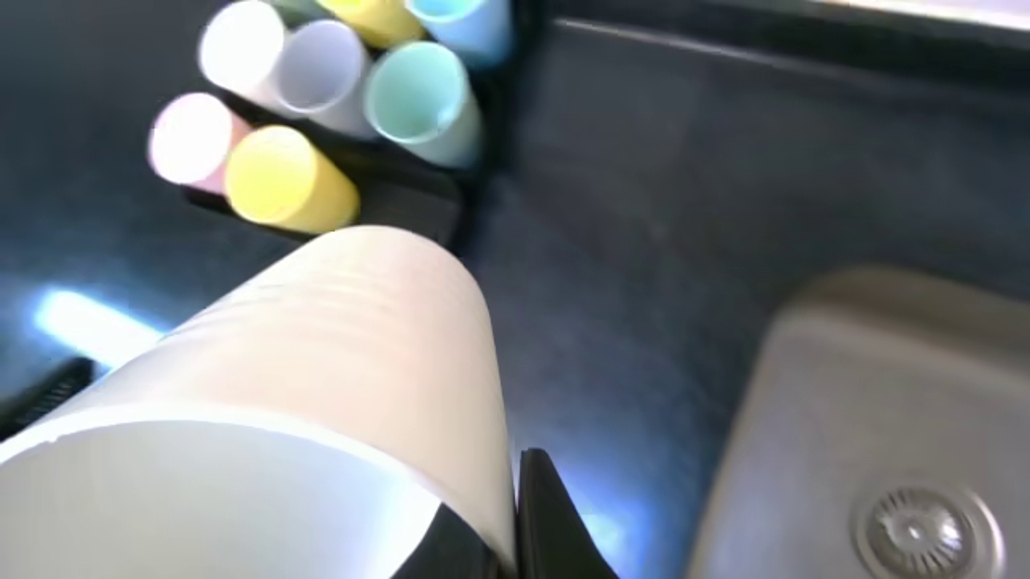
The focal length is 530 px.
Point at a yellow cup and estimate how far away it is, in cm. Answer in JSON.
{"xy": [292, 192], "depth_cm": 38.3}
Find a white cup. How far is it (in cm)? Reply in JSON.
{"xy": [324, 58], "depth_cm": 39.5}
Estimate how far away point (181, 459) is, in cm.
10.9
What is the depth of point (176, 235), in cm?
50.5
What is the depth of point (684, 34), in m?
0.41
